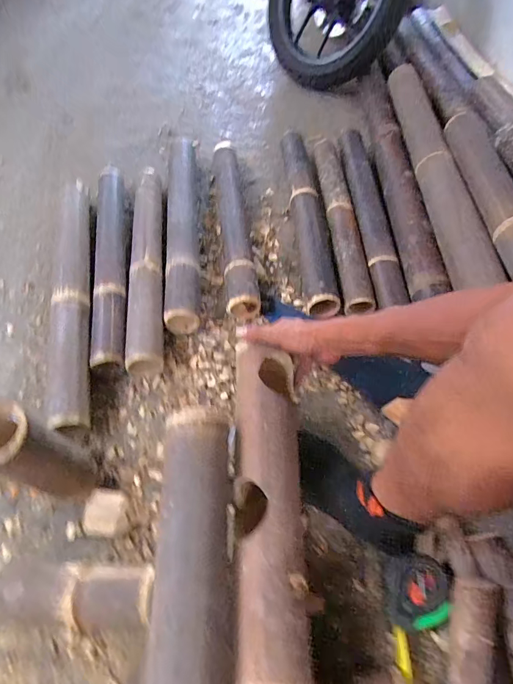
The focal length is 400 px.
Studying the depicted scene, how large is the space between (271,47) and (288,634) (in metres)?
1.609

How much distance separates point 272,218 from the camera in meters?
0.925

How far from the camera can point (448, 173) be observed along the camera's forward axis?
2.599ft

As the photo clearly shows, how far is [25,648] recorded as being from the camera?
47.5 cm

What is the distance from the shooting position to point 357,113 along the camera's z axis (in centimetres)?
125.3

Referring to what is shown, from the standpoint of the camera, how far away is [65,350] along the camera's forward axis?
0.626 meters

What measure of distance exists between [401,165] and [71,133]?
0.987 metres

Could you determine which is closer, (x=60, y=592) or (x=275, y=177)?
(x=60, y=592)

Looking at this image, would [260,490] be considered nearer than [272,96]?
Yes

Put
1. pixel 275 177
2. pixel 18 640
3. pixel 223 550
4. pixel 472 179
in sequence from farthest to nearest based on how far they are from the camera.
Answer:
1. pixel 275 177
2. pixel 472 179
3. pixel 18 640
4. pixel 223 550

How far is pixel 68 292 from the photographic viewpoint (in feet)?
2.263

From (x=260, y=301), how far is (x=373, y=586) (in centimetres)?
47.9

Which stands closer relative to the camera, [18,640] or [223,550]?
[223,550]

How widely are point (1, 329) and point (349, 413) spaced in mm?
644

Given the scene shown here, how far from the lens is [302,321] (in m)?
0.551

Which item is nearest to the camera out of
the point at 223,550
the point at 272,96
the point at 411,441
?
the point at 411,441

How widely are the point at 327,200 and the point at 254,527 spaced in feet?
2.326

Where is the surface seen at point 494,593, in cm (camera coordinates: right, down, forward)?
(26.9, 28.4, 45.1)

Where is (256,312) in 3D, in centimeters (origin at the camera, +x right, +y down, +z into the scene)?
(-0.1, -5.6, 75.6)

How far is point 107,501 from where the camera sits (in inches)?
21.75

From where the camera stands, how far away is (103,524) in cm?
54.3

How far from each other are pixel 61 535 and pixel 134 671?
0.190m

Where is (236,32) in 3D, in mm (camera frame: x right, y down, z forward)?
(-73, -1136, 1466)
